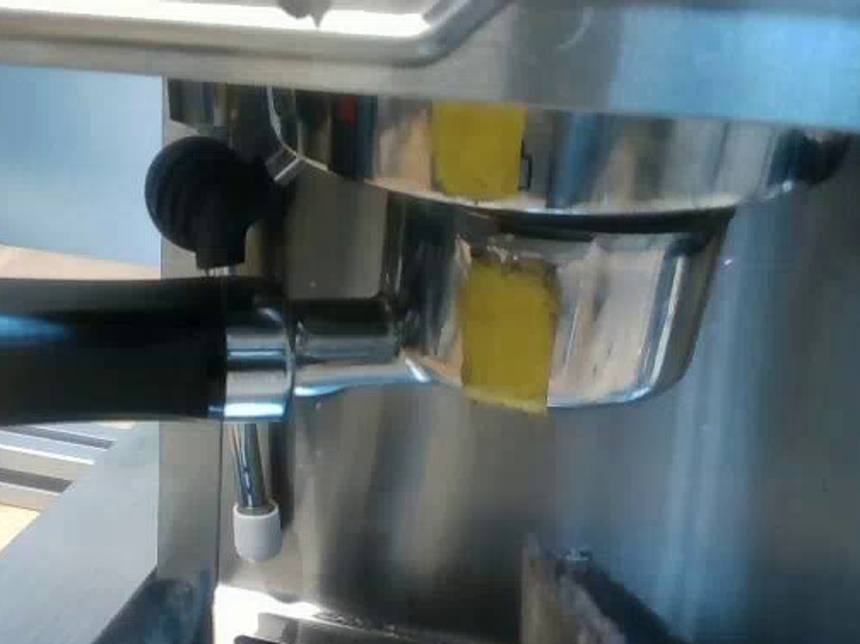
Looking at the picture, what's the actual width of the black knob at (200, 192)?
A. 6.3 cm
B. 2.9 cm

B. 2.9 cm

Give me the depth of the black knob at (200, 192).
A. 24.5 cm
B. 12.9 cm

A. 24.5 cm

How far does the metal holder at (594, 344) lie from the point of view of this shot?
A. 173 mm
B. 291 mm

A. 173 mm

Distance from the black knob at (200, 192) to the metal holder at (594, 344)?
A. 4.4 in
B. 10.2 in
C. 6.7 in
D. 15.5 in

A. 4.4 in

